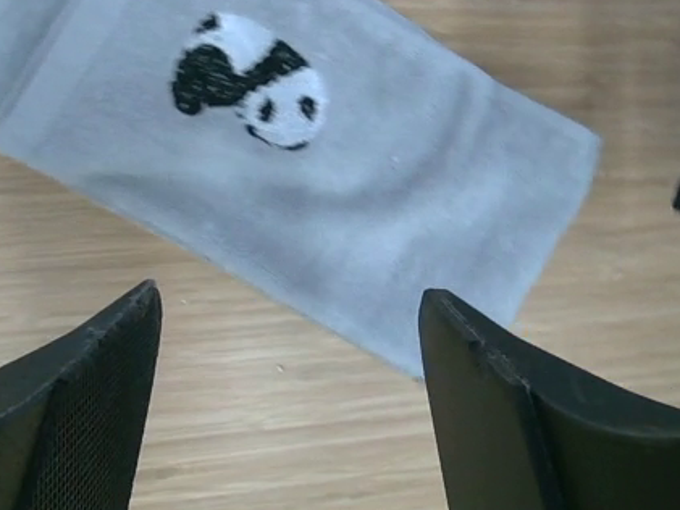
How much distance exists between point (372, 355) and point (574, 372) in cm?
20.6

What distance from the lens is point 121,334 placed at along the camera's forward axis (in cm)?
11.5

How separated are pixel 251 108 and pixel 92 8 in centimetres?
7.2

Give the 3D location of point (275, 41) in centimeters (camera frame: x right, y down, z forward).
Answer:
(-2.6, -8.7, 25.1)

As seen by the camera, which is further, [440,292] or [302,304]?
[302,304]

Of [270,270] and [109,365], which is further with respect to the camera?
[270,270]

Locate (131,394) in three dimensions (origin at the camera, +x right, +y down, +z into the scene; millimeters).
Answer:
(-40, 27, 122)

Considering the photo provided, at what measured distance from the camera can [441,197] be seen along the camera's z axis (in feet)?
0.934

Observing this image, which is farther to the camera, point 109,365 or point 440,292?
point 440,292

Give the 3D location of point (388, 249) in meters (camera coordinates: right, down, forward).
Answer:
(0.021, -0.003, 0.275)

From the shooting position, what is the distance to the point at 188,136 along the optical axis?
247 mm

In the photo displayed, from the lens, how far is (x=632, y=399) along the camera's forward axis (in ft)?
0.280

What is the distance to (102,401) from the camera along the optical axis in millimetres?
103

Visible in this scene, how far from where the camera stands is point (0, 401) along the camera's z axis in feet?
0.261

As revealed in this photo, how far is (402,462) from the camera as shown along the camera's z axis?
309 mm

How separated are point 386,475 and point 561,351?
106mm

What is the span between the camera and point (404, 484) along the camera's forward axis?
31.1 cm

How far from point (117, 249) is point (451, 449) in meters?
0.188

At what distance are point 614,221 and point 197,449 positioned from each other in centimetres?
22.8

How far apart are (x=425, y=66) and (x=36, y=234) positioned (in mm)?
183

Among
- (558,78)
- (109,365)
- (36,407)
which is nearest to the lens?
(36,407)

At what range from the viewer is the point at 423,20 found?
11.29 inches

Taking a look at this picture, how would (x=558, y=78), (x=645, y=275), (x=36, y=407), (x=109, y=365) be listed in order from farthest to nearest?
1. (x=645, y=275)
2. (x=558, y=78)
3. (x=109, y=365)
4. (x=36, y=407)
